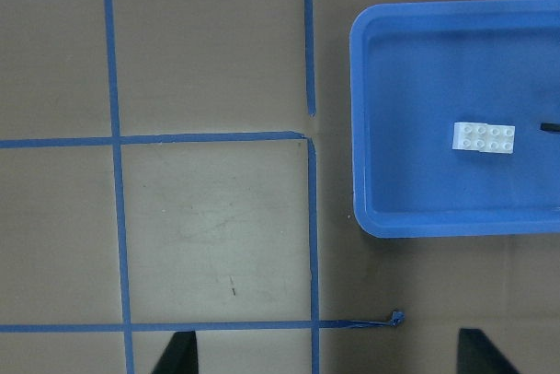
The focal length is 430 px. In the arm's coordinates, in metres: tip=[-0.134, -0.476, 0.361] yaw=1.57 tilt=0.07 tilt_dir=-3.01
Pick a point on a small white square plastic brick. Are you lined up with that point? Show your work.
Small white square plastic brick: pixel (495, 138)
Spot straight below the gripper: (311, 213)
Offset right in the image: about 0.215 m
Offset up in the image: about 0.087 m
Image right, in the arm's axes = (cos(yaw), sin(yaw)) = (cos(1.57), sin(1.57)) = (0.001, 1.000)
Image up, in the arm's axes = (-sin(yaw), cos(yaw)) = (-1.000, 0.001)
Move = offset right * image right + offset up * image up = 0.215 * (0.001, 1.000) + 0.087 * (-1.000, 0.001) = (-0.087, 0.215) m
Goal = tip + move = (-0.134, -0.476) + (-0.087, 0.215) = (-0.221, -0.261) m
Distance to move = sqrt((-0.087)^2 + 0.215^2) = 0.232 m
Lined up (within 0.02 m)? 0.232 >= 0.02, so no
